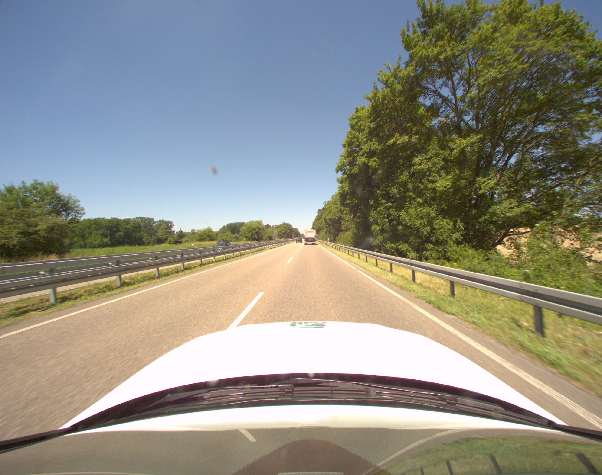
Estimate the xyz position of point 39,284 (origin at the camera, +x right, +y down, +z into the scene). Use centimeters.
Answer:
(-635, 113, 538)

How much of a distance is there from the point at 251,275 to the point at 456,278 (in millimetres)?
7142

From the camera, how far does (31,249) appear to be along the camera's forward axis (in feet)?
64.3

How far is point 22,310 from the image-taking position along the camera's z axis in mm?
5225

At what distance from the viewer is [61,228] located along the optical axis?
22734 mm

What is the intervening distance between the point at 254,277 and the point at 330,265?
5156mm

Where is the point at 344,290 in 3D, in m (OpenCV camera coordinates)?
(1.14, 1.56, 6.61)

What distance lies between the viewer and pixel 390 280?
768 cm

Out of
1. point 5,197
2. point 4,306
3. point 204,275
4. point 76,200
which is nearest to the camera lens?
point 4,306

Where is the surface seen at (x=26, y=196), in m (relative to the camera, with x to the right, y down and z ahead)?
(-28.03, -3.98, 22.67)

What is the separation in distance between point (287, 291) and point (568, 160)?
17.3 metres

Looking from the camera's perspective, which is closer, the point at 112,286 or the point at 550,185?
the point at 112,286

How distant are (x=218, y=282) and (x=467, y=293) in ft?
25.1

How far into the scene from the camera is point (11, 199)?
19851mm

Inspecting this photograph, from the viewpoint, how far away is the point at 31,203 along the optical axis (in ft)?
70.2

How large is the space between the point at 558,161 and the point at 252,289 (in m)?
16.7

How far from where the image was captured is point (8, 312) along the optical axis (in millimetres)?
5071

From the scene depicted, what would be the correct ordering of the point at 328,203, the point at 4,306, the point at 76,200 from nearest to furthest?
the point at 4,306 → the point at 76,200 → the point at 328,203

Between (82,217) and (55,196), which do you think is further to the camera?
(82,217)

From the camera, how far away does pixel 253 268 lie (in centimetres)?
1185

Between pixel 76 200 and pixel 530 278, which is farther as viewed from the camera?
pixel 76 200

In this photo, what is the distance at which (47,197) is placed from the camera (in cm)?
2404

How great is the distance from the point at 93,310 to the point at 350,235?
31.8 m
